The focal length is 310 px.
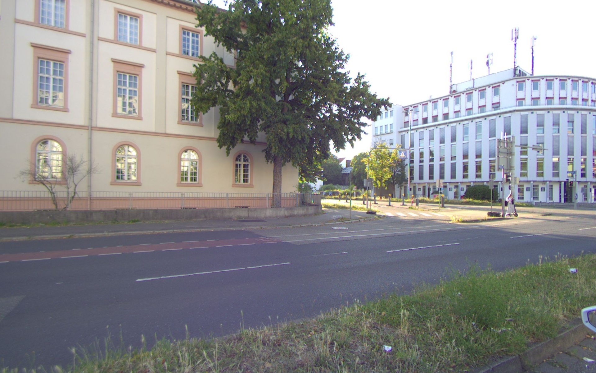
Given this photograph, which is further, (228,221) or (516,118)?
(516,118)

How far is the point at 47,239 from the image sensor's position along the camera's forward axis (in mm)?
9643

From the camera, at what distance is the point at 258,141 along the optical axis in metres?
21.9

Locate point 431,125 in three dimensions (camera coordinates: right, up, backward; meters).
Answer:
(28.33, 13.12, -65.76)

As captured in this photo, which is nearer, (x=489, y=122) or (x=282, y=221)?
(x=282, y=221)

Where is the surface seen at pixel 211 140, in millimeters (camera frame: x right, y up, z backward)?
(-5911, 3033, -20277)

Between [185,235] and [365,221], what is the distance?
1041cm

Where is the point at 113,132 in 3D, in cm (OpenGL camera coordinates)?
(-1074, 308, -1754)

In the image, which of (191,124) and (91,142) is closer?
(91,142)

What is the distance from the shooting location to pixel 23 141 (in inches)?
615

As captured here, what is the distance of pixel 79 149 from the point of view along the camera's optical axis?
55.1 ft

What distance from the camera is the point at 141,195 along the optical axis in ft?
59.6

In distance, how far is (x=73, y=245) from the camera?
877 centimetres

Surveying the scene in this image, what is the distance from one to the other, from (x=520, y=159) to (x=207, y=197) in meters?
60.2

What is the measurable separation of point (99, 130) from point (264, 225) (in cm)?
1114

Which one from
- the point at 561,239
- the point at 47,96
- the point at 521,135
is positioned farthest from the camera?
the point at 521,135

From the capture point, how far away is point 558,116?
5228 cm

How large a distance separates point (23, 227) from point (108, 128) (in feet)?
25.1

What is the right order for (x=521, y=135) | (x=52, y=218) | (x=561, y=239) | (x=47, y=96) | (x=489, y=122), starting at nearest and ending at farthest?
(x=561, y=239) < (x=52, y=218) < (x=47, y=96) < (x=521, y=135) < (x=489, y=122)

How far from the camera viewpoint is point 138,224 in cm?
1290

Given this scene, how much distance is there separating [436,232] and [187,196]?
14658mm

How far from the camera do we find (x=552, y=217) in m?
19.1

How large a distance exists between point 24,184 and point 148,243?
11990 mm
